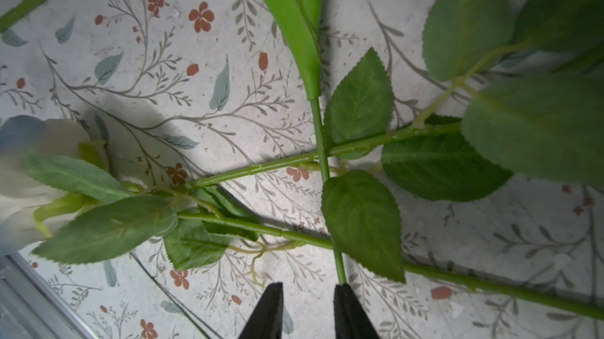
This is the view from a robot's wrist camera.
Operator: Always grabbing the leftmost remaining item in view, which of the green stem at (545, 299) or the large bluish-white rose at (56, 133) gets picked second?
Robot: the green stem
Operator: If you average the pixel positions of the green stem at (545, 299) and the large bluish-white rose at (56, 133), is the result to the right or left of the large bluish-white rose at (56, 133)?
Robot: right
